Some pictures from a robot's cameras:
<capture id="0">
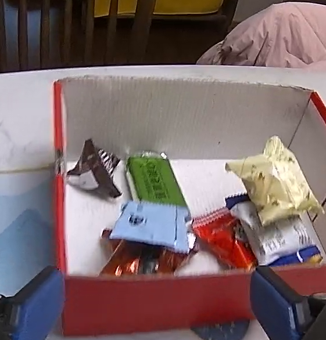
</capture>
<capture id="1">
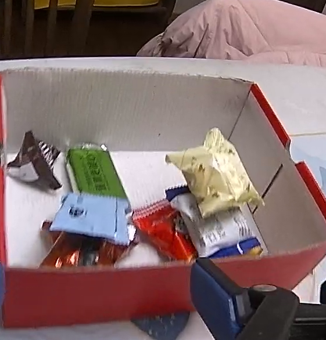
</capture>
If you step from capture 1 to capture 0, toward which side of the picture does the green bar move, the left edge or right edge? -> Right edge.
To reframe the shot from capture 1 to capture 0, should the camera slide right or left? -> Left.
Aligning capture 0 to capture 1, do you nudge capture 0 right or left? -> Left.
